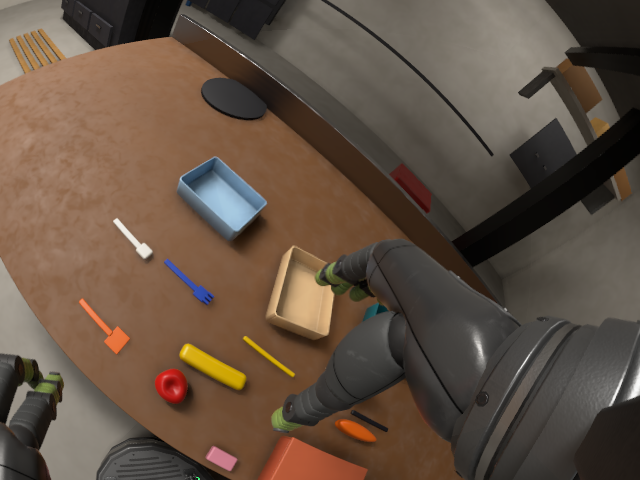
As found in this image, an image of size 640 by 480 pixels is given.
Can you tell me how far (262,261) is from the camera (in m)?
0.604

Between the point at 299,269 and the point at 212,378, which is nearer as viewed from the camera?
the point at 212,378

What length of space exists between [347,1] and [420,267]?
451.8 cm

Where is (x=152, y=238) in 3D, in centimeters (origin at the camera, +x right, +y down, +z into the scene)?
(-33.8, -0.3, 47.1)

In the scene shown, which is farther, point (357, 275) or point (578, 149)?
point (578, 149)

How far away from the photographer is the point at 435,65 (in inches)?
120.14

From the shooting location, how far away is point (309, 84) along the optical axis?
3690 millimetres

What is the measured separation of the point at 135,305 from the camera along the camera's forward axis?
393 mm

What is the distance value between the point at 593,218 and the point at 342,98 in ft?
16.445

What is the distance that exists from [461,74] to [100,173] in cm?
419.5

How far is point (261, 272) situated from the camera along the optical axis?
58.8cm

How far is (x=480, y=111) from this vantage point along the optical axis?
3167 millimetres

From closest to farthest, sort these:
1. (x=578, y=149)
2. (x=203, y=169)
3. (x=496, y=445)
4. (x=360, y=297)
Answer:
(x=496, y=445)
(x=360, y=297)
(x=203, y=169)
(x=578, y=149)

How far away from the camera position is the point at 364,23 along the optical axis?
302.9 centimetres

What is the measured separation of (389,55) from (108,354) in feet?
14.182

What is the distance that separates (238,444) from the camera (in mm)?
368

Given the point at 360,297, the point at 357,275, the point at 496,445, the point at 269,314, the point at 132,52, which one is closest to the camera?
the point at 496,445

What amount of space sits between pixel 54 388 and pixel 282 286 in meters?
0.466

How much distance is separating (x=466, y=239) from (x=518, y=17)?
133.52 inches

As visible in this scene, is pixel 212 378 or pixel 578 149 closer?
pixel 212 378

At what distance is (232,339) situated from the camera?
0.474 metres

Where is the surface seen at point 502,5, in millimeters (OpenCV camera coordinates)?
(2497, -3208, 2050)

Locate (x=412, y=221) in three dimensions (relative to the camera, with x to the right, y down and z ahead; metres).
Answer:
(0.356, -0.071, 0.995)
